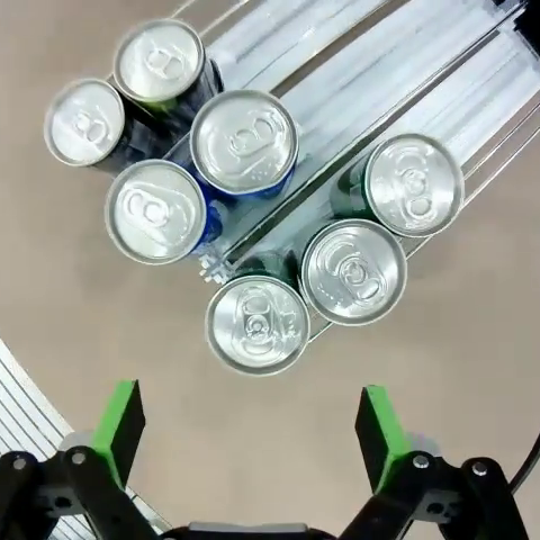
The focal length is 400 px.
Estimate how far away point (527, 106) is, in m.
0.284
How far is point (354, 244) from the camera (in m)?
0.186
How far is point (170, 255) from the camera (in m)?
0.196
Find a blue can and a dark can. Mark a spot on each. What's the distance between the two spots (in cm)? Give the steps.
Blue can: at (242, 137), depth ≈ 18.4 cm
Dark can: at (90, 129), depth ≈ 20.5 cm
Difference in the image plane ≈ 8.6 cm
Depth difference = 20.5 - 18.4 = 2.1 cm
Total distance = sqrt(difference in the image plane^2 + depth difference^2) = sqrt(8.6^2 + 2.1^2) = 8.9 cm
